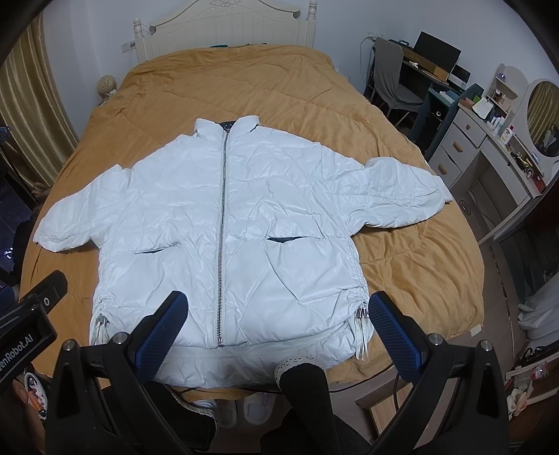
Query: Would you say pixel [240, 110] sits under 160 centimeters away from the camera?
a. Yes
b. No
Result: a.
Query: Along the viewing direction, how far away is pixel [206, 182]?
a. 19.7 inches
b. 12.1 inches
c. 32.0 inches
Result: a.
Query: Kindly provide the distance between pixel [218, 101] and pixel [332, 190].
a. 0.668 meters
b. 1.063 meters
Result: a.
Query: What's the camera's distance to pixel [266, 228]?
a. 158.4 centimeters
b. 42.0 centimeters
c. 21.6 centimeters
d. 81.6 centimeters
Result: b.
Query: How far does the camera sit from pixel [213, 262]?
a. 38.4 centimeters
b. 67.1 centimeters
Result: a.
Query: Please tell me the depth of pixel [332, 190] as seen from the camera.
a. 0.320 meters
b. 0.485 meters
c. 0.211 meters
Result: b.
